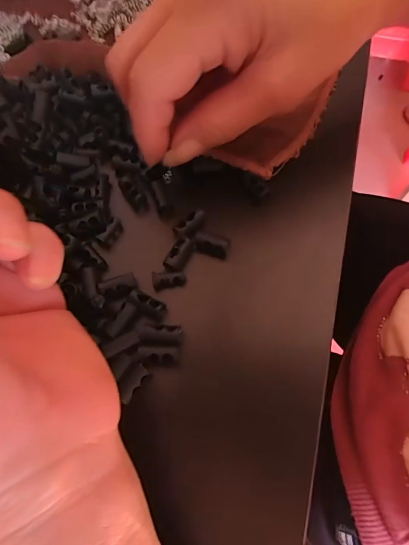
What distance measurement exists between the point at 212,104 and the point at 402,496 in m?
0.267

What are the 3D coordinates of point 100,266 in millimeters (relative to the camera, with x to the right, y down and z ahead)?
(-55, -3, 192)

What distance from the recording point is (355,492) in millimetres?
260

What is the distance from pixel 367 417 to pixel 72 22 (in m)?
0.360

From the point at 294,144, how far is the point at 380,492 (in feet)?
0.781

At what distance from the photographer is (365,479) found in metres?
0.258

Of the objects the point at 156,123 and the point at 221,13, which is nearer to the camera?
the point at 221,13

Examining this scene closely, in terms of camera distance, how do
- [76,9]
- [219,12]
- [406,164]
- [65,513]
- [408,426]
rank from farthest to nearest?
[406,164]
[76,9]
[408,426]
[219,12]
[65,513]

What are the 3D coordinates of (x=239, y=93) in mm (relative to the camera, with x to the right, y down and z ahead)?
(15, -78, 158)

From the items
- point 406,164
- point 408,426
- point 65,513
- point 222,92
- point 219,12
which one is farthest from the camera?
point 406,164

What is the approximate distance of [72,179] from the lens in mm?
213

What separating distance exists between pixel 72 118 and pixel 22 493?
0.663 feet

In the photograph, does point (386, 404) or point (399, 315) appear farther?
point (399, 315)

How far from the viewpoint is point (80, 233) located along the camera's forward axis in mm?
201

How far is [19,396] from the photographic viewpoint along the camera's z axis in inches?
3.80

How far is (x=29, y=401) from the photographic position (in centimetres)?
9.6

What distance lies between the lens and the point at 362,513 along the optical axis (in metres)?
0.255

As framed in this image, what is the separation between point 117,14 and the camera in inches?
10.37

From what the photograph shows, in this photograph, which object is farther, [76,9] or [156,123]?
[76,9]

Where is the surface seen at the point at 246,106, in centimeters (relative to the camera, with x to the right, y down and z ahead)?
(1.9, -7.3, 16.1)

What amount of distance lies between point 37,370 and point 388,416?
24.5 cm

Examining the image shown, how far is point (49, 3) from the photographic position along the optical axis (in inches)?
10.87

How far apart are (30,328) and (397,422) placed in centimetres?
24.5
